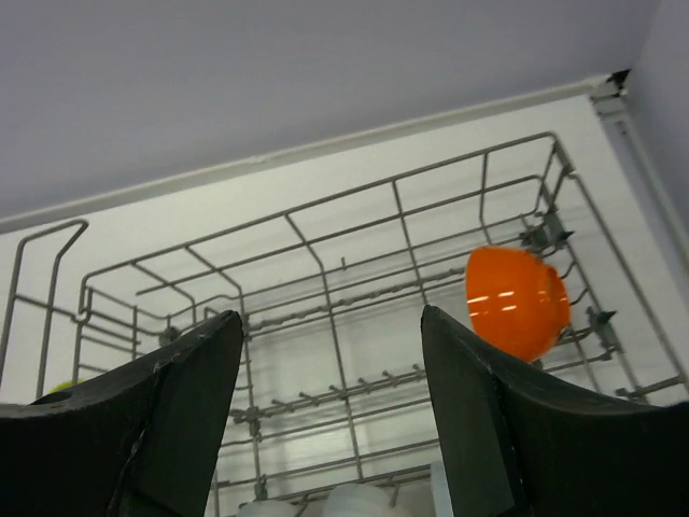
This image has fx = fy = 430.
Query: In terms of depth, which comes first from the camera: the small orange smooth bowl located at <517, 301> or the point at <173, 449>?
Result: the point at <173, 449>
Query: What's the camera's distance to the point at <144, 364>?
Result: 9.5 centimetres
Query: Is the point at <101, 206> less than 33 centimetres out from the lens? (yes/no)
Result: no
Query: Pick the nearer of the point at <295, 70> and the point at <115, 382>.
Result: the point at <115, 382>
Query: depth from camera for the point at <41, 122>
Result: 59.5 centimetres
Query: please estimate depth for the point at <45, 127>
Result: 60.3 centimetres
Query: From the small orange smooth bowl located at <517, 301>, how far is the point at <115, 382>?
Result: 31.2 centimetres
